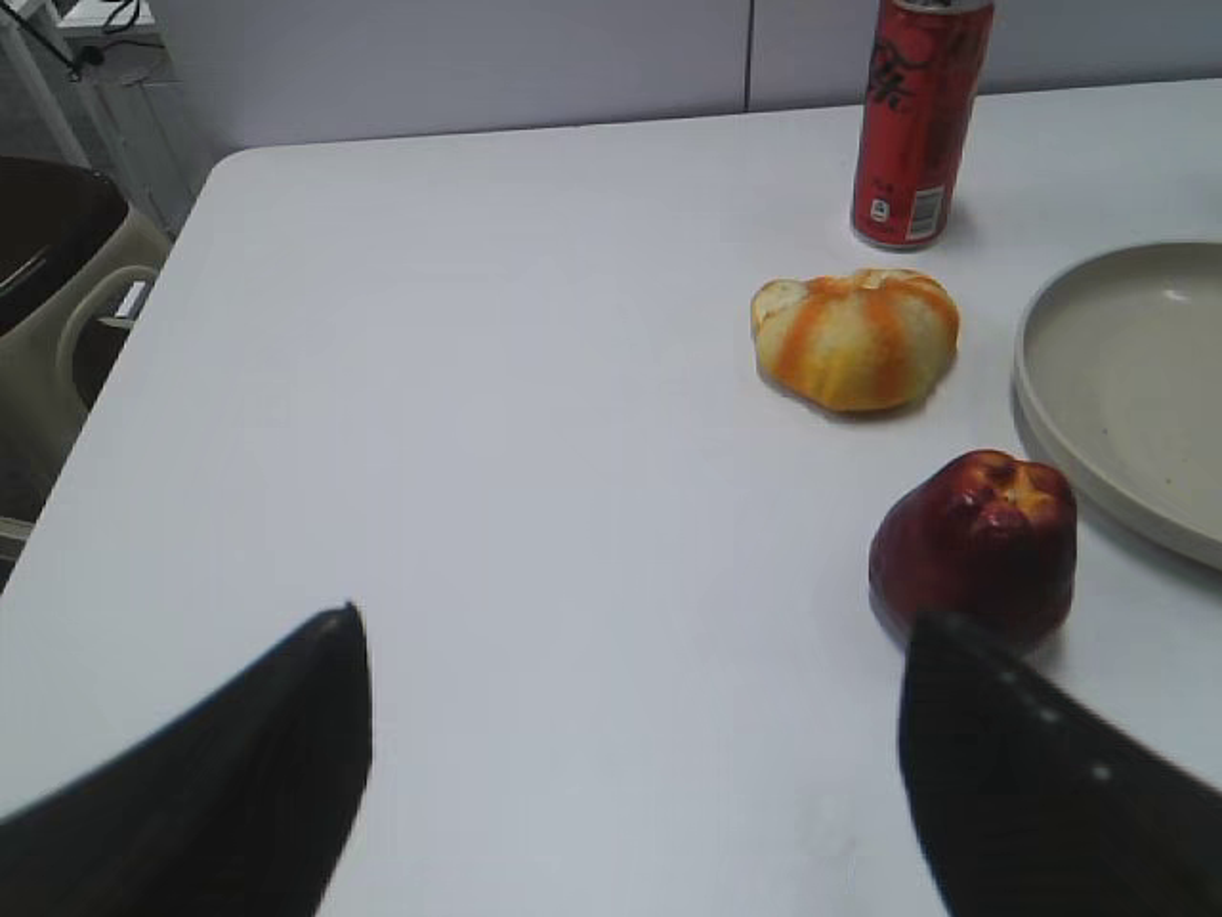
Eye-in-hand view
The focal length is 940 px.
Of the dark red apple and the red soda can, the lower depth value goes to the dark red apple.
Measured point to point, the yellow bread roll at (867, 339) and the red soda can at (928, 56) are 16cm apart.
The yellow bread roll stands 5cm high.
